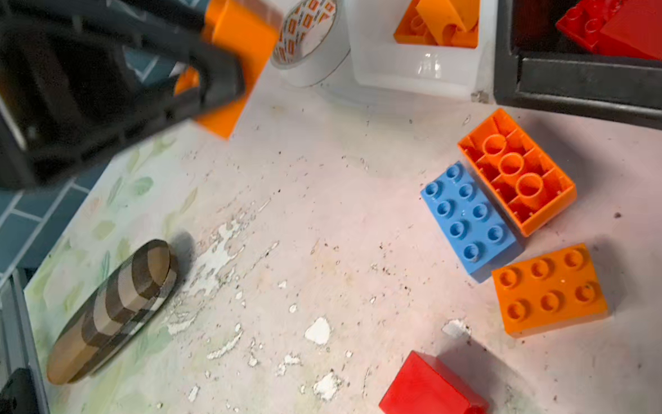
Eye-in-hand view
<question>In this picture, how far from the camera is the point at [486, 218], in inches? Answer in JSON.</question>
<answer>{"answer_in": 7.9}</answer>
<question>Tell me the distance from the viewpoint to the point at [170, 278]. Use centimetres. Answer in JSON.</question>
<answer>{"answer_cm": 38.2}</answer>
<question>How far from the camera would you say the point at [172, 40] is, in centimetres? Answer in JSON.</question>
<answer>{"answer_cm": 13.9}</answer>
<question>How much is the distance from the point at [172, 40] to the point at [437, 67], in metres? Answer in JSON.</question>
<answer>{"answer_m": 0.164}</answer>
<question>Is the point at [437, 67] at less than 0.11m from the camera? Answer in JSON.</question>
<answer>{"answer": false}</answer>
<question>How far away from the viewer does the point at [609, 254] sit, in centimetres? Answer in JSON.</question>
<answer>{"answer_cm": 17.4}</answer>
